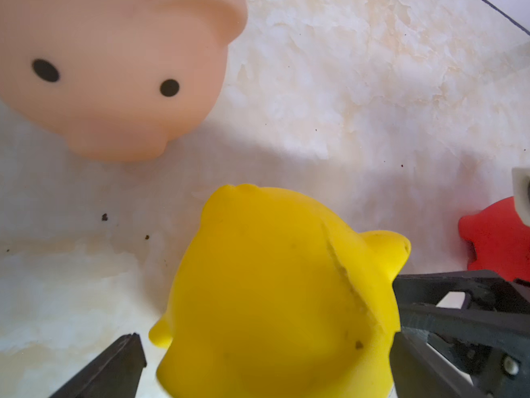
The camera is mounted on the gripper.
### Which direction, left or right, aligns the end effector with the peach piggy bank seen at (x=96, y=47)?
left

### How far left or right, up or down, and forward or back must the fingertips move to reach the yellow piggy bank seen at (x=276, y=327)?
right: 0.4 cm, up: 0.6 cm, forward: 0.4 cm

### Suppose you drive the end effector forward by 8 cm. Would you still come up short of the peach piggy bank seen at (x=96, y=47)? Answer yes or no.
no

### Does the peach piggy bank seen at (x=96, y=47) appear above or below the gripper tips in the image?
above

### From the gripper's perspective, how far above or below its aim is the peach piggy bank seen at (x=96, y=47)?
up: 8.9 cm

